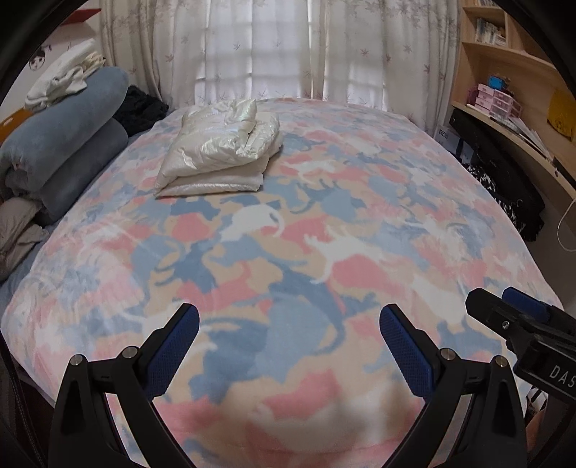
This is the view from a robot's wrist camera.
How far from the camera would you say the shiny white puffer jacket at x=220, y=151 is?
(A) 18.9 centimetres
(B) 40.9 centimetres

B

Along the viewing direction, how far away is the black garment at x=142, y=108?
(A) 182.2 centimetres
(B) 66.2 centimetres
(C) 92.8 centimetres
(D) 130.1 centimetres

C

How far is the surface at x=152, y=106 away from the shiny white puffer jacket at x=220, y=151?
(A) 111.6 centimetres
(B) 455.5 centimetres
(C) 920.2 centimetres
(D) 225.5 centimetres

A

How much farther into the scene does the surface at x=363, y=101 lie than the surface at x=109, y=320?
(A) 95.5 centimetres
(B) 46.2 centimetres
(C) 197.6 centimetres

A

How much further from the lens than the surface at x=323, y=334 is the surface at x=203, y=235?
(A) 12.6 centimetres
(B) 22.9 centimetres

A

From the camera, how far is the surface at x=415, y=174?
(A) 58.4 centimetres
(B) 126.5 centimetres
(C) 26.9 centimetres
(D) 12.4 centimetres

A

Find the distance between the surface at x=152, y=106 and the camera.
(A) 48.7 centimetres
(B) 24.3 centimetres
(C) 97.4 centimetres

C

